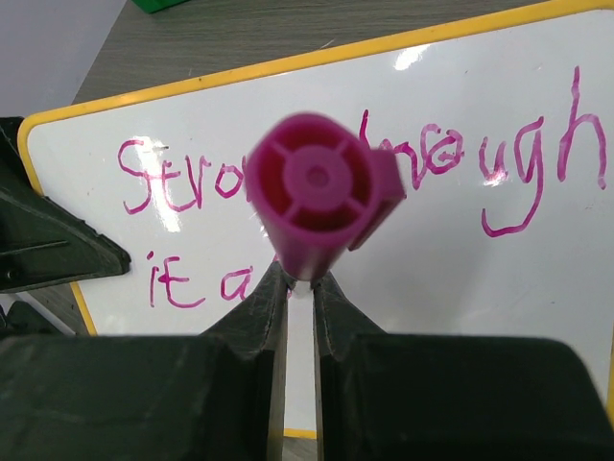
What distance separates the surface at (304, 41) from the camera?
[1] 55 centimetres [2] 28 centimetres [3] 39 centimetres
Answer:
[3] 39 centimetres
distance camera the surface at (103, 406)
[1] 2 centimetres [2] 3 centimetres
Answer:
[2] 3 centimetres
What's the depth to the surface at (45, 221)?
[1] 21 centimetres [2] 34 centimetres
Answer:
[1] 21 centimetres
How far back from the lens is the surface at (52, 319)?
[1] 20 centimetres [2] 10 centimetres [3] 5 centimetres [4] 44 centimetres
Answer:
[4] 44 centimetres
Distance from camera: which is greater, the surface at (302, 105) or the surface at (13, 132)?
[1] the surface at (13, 132) [2] the surface at (302, 105)
Answer:
[1] the surface at (13, 132)
Estimate how far from the lens the surface at (19, 282) is.
[1] 38 centimetres [2] 64 centimetres [3] 22 centimetres [4] 13 centimetres
Answer:
[3] 22 centimetres
How far is the surface at (103, 406) away from the surface at (13, 132)?
[1] 40 centimetres [2] 62 centimetres [3] 27 centimetres
Answer:
[3] 27 centimetres
